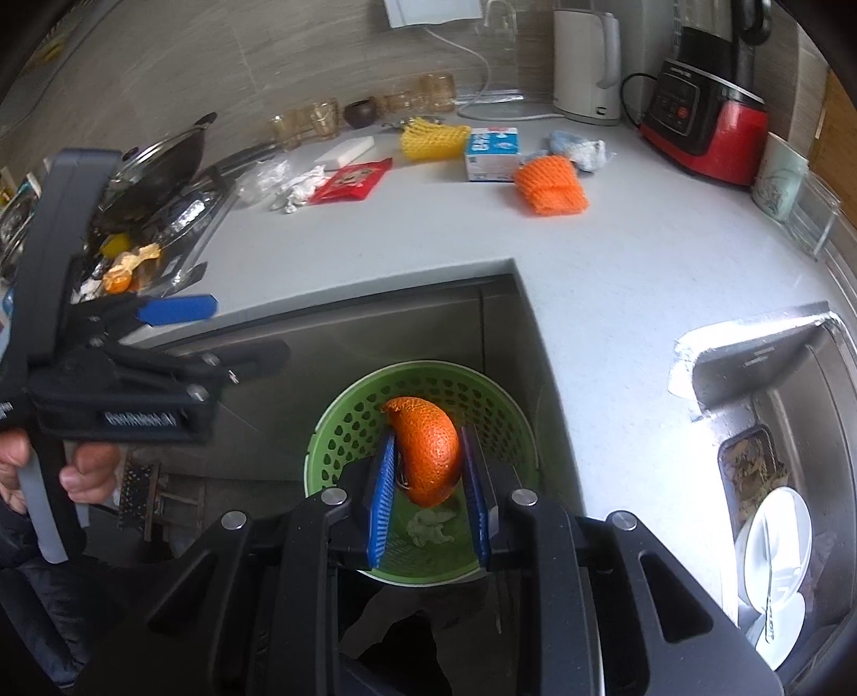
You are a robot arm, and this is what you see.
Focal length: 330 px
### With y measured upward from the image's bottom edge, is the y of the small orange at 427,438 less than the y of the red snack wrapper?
yes

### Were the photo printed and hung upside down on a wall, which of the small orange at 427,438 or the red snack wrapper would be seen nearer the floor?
the red snack wrapper

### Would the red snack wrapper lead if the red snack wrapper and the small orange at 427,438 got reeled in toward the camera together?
no

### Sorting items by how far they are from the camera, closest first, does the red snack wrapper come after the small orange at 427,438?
yes

